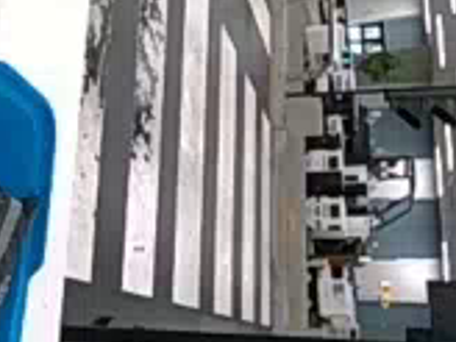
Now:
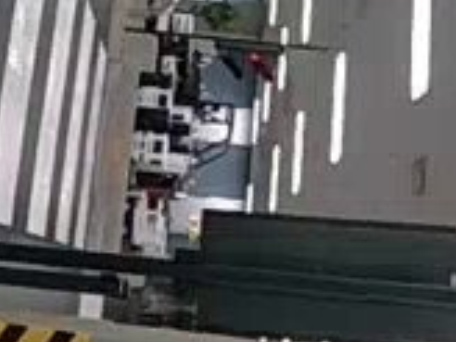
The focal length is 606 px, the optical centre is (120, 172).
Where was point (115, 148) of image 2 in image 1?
[289, 218]
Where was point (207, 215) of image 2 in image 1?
[432, 287]
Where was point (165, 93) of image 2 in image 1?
[334, 154]
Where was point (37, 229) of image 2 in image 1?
[223, 309]
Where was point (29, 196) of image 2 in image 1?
[212, 276]
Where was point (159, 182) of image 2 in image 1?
[340, 248]
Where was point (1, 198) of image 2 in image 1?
[187, 281]
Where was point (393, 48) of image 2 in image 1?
out of view
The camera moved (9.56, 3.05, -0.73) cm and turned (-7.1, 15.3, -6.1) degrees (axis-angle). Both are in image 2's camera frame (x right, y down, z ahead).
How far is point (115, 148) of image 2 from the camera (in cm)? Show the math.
In image 1: (289, 218)
Lens distortion: small
Without the rotation = (289, 218) rotated by (7.1, -15.3, 6.1) degrees = (121, 151)
Shift in x = 121 - 115 = 6 px, too small to triangulate
Depth by eye: about 739.9 cm
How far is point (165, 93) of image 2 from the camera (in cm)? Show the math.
In image 1: (334, 154)
Lens distortion: small
Without the rotation = (334, 154) rotated by (7.1, -15.3, 6.1) degrees = (170, 95)
Shift in x = 170 - 165 = 5 px, too small to triangulate
Depth by eye: about 937.6 cm
